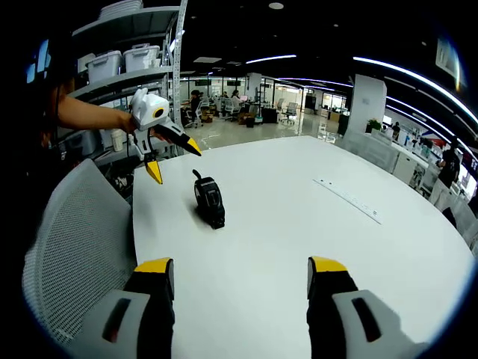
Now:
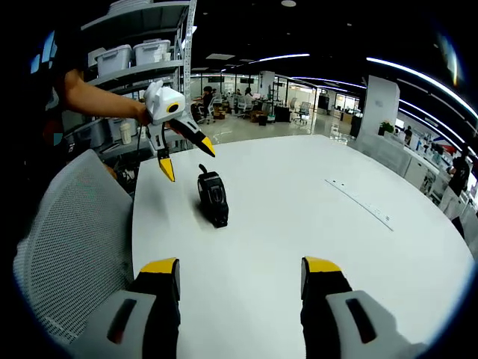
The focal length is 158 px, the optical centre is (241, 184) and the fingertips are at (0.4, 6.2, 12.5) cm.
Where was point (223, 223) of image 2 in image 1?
[221, 224]
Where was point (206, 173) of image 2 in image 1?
[202, 179]
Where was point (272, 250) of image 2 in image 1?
[269, 249]
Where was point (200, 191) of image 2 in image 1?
[197, 195]
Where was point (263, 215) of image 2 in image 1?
[257, 216]
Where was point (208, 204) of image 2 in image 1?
[205, 207]
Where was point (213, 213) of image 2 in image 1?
[210, 216]
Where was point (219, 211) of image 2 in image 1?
[216, 213]
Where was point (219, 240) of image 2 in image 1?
[217, 241]
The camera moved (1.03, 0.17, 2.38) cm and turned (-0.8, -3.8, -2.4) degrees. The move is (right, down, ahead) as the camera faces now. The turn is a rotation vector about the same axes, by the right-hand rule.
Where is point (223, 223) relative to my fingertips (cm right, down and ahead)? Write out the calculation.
In image 1: (221, 224)
Lens distortion: small
With the camera's turn undone = (221, 224) rotated by (0.8, 3.8, 2.4) degrees = (230, 221)
Shift in x = 230 − 223 = 7 px, too small to triangulate
Depth by eye ≈ 31.1 cm
Right of the camera ≈ -3.7 cm
Down from the camera ≈ 7.9 cm
From the fingertips = (right, down, depth) − fingertips = (-3.7, 7.9, 31.1) − (0.4, 6.2, 12.5) = (-4.1, 1.7, 18.6) cm
Between the fingers? no
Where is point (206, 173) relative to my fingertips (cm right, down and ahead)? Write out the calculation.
In image 1: (202, 179)
Lens distortion: small
With the camera's turn undone = (202, 179) rotated by (0.8, 3.8, 2.4) degrees = (213, 175)
Shift in x = 213 − 206 = 7 px, too small to triangulate
Depth by eye ≈ 32.4 cm
Right of the camera ≈ -7.4 cm
Down from the camera ≈ -2.2 cm
From the fingertips = (right, down, depth) − fingertips = (-7.4, -2.2, 32.4) − (0.4, 6.2, 12.5) = (-7.8, -8.4, 19.9) cm
Between the fingers? no
